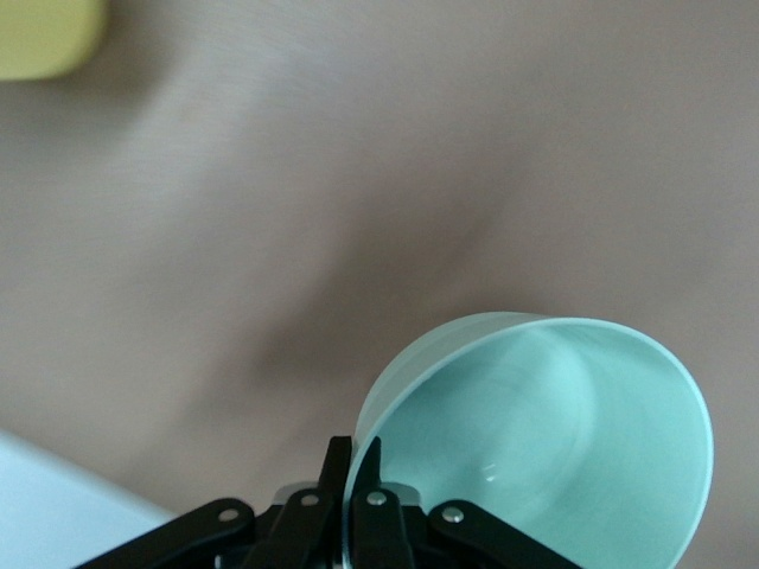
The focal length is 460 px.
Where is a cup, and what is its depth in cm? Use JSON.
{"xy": [567, 426], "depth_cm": 18.8}
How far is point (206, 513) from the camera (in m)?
0.11
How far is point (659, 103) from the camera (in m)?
0.20
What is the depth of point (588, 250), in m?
0.22
